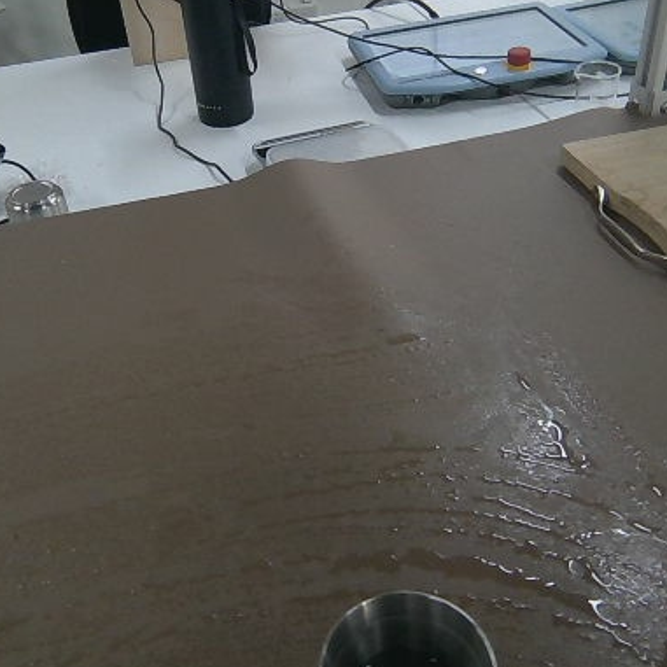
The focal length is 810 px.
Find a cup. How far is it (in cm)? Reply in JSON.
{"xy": [405, 650], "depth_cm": 24.1}
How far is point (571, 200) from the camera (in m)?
0.621
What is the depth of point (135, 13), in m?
1.156
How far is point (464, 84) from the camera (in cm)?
99.7
